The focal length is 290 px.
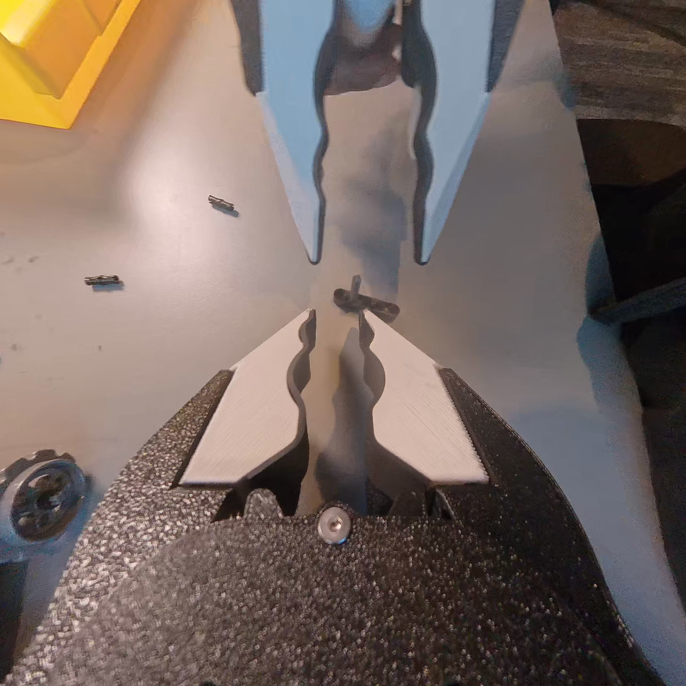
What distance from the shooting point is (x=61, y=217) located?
0.18 metres

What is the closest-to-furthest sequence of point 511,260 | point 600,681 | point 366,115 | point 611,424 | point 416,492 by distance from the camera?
point 600,681, point 416,492, point 611,424, point 511,260, point 366,115

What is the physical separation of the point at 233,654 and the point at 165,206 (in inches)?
8.69

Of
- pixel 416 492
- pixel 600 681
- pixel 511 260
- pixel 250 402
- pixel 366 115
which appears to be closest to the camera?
pixel 600 681

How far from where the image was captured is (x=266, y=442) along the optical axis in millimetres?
71

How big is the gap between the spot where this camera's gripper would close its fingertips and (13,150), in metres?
0.25

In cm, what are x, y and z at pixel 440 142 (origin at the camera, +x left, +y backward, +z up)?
(-3.7, -11.0, 7.7)

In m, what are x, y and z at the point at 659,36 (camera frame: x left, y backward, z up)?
(-1.596, -1.454, 1.549)

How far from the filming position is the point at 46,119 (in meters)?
0.19

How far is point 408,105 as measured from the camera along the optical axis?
0.23m

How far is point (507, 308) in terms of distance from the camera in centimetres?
17.9

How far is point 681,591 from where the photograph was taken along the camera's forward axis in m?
0.14

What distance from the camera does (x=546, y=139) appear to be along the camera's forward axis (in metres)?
0.22

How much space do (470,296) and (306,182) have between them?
0.393 ft

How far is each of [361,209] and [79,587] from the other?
0.672ft

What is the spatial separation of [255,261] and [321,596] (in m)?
0.17

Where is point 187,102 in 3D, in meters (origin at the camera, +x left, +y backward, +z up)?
(0.115, -0.213, 0.178)

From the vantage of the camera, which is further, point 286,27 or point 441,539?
point 286,27

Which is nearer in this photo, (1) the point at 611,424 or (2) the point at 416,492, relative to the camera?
(2) the point at 416,492

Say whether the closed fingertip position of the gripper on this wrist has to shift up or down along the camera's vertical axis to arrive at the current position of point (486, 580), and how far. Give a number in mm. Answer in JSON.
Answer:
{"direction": "down", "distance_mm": 52}

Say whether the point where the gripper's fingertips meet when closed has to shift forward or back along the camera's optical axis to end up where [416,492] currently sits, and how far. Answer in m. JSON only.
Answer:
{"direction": "back", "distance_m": 0.092}

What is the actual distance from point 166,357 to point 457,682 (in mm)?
168

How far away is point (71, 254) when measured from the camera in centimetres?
17.2

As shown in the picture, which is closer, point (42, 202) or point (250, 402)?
point (250, 402)

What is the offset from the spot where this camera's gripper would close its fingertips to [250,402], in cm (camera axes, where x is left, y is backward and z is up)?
(2.7, 7.0, -3.2)

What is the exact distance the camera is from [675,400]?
0.476 feet

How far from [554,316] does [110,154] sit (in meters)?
0.31
